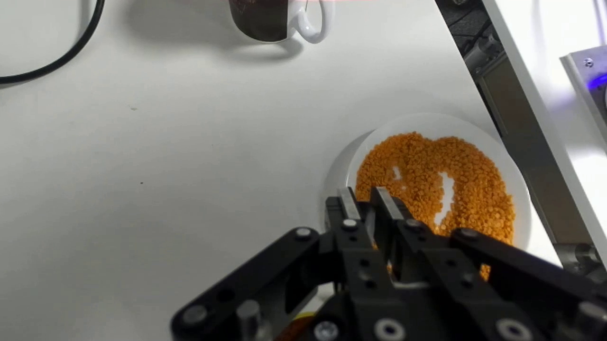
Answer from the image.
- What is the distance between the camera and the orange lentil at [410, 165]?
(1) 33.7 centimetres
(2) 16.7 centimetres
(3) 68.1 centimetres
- (1) 33.7 centimetres
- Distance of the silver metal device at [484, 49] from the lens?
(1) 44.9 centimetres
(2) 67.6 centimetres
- (2) 67.6 centimetres
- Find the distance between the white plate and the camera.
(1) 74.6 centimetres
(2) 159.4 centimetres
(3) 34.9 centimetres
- (3) 34.9 centimetres
